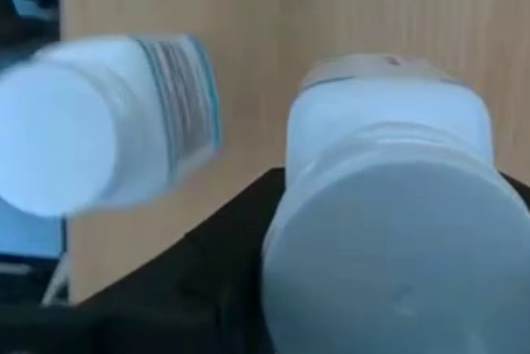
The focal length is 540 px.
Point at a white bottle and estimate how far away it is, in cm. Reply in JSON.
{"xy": [74, 125], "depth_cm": 12.9}
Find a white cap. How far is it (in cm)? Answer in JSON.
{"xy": [405, 265], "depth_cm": 6.6}
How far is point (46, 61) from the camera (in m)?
0.131
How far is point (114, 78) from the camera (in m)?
0.141
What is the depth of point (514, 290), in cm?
6.7
